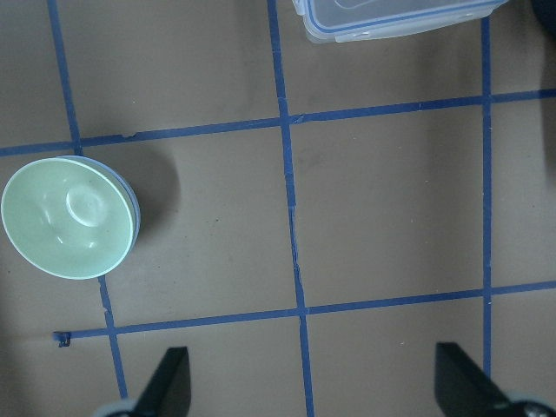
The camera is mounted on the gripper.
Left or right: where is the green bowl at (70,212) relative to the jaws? Hmm, left.
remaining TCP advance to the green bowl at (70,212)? 314 millimeters ahead.
